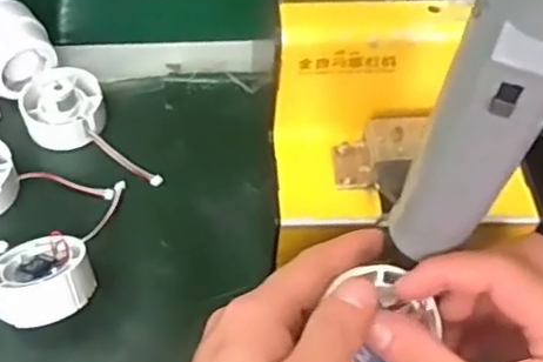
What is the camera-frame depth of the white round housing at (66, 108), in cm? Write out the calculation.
Opposite edges: (18, 108), (105, 108)
Physical size parallel to the image plane ≈ 5.8 cm
Size in pixels = 105 − 18 = 87 px
Focal length ≈ 700 px
Depth = focal length × physical size / size in pixels = 700 × 5.8 / 87 = 46.7 cm
